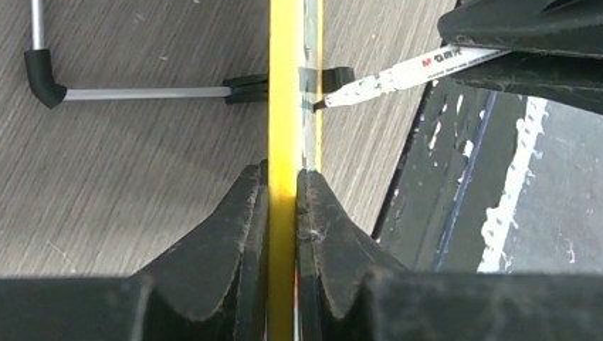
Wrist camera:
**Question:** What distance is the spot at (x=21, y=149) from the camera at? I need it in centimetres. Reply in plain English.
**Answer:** The spot at (x=21, y=149) sits 26.2 cm from the camera.

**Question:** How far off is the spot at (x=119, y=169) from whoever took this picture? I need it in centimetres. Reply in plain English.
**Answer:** The spot at (x=119, y=169) sits 29.0 cm from the camera.

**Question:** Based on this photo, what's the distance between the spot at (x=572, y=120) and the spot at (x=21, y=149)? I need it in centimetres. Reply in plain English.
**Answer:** In the real scene, the spot at (x=572, y=120) and the spot at (x=21, y=149) are separated by 44.6 cm, point to point.

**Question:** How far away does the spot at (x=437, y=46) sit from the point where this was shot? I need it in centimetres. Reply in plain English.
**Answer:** The estimated depth of the spot at (x=437, y=46) from the camera is 42.1 cm.

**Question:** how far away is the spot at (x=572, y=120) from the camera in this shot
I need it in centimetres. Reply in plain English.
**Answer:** The spot at (x=572, y=120) appears at a camera distance of 53.0 cm.

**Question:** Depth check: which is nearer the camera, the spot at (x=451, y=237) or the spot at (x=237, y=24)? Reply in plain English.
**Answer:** Of the two, the spot at (x=451, y=237) and the spot at (x=237, y=24), the one nearest the camera is the spot at (x=237, y=24).

